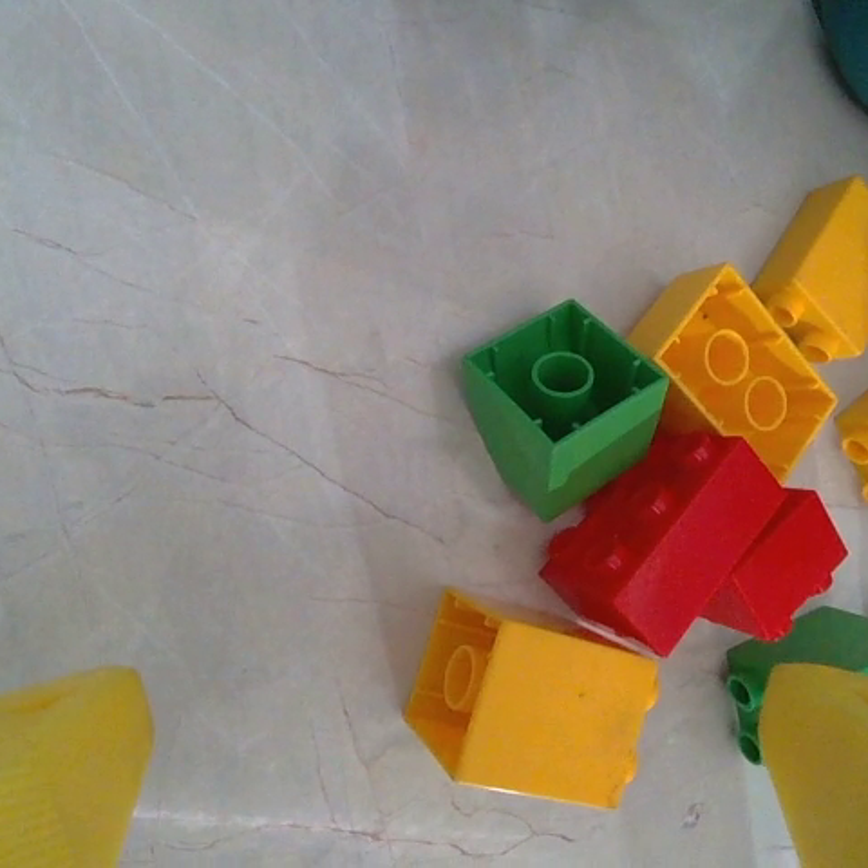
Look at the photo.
[request] Quick one: tapping the yellow lego at (528,706) to move it farther from the yellow brick at (742,380). right or left side, as seen in the image?
1) right
2) left
[reply] 1
[request] Gripper's trailing side when heading for the yellow brick at (742,380), camera view: right or left?
1) left
2) right
[reply] 1
